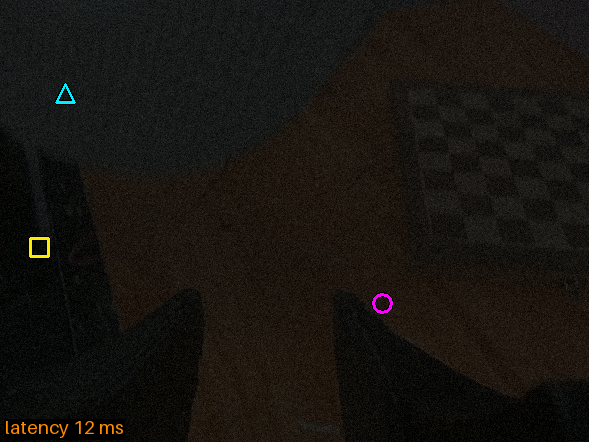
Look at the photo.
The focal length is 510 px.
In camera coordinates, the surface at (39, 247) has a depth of 448 millimeters.
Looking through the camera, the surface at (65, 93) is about 173 millimeters away.
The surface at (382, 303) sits 433 millimeters from the camera.
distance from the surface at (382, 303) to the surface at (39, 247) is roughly 306 millimeters
